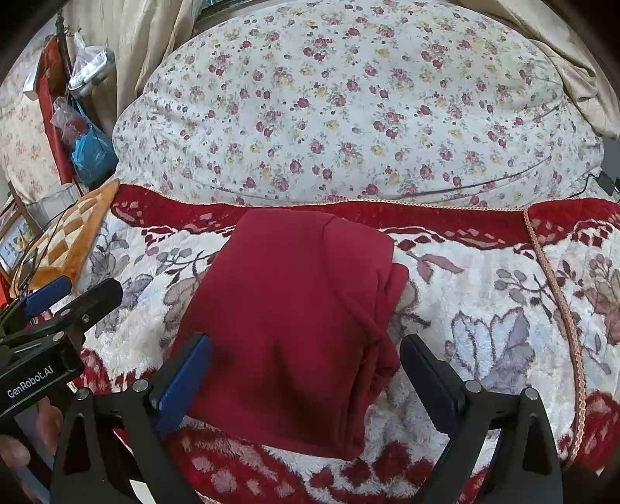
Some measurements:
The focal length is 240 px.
**Question:** How far away does pixel column 466, row 373 sit from the point where this was shot?
(A) 0.05m (B) 0.32m (C) 0.09m (D) 0.17m
**Answer:** D

**Question:** Straight-line distance, pixel column 334, row 171 to pixel column 466, row 373?
(A) 1.26m (B) 0.41m (C) 0.72m (D) 2.21m
**Answer:** B

**Question:** What is the depth value of pixel column 229, row 135?
(A) 0.49m (B) 0.26m
**Answer:** A

**Question:** What is the depth value of pixel column 334, row 171?
(A) 0.45m (B) 0.77m
**Answer:** A

**Question:** What depth would a depth sensor at the camera report for pixel column 200, row 433?
(A) 0.17m (B) 0.09m
**Answer:** A

**Question:** From where this photo was taken, how far away is pixel column 497, row 221?
(A) 0.50m (B) 0.36m
**Answer:** B

**Question:** Depth estimate for pixel column 261, row 166, please.
(A) 0.12m (B) 0.97m (C) 0.48m (D) 0.24m
**Answer:** C

